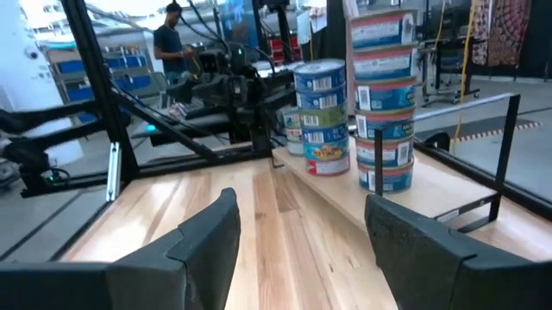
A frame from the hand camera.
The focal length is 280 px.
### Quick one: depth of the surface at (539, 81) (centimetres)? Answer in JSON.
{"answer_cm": 493.5}

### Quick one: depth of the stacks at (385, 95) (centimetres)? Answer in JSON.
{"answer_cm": 36.5}

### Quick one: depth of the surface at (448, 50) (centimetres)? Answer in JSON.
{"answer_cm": 499.6}

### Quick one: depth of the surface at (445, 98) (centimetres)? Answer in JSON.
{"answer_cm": 508.7}

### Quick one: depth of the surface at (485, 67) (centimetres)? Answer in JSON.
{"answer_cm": 516.1}

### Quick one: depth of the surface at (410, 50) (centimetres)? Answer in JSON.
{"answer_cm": 34.7}

